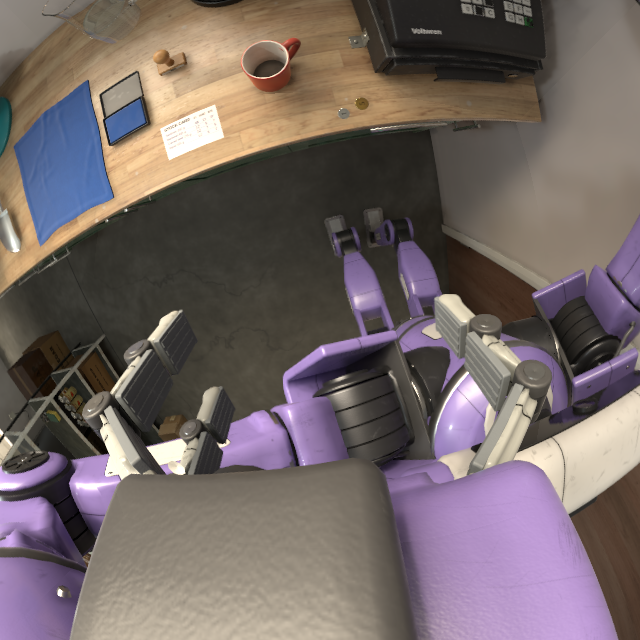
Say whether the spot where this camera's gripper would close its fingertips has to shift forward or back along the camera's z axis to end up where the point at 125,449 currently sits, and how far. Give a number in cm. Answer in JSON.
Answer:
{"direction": "back", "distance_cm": 9.3}

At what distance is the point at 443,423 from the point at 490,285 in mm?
1070

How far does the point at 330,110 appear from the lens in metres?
0.46

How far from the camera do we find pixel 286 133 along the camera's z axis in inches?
18.77

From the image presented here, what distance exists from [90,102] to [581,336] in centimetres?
102.2

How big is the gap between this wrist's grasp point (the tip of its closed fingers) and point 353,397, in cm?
16.1

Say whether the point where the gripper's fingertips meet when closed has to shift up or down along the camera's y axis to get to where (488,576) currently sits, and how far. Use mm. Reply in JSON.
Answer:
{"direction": "down", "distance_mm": 22}

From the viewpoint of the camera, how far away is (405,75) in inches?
16.41

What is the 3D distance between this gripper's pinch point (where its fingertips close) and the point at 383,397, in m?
0.18

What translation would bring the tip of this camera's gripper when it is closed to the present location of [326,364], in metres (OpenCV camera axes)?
(0.008, 0.043, 0.195)

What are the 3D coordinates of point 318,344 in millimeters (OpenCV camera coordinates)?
(-9, 153, 1807)

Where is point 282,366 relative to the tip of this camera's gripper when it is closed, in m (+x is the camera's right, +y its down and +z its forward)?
(-0.246, 0.294, 1.726)

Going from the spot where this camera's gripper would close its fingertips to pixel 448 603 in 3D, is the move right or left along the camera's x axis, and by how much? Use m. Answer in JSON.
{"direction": "right", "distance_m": 0.016}

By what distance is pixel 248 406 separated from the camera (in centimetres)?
205.4

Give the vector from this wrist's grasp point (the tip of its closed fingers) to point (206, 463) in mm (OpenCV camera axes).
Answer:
(-56, 60, -30)

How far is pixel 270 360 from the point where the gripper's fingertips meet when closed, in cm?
174.7

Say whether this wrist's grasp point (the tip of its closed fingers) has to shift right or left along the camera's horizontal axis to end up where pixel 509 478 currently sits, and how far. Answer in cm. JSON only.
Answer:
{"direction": "right", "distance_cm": 3.0}

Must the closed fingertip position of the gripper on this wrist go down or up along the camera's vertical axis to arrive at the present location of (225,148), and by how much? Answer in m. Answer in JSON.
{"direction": "up", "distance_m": 0.348}

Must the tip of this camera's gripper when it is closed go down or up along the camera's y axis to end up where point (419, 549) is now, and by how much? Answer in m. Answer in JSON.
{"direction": "down", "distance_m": 0.020}

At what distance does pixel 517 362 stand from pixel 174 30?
76.1 cm
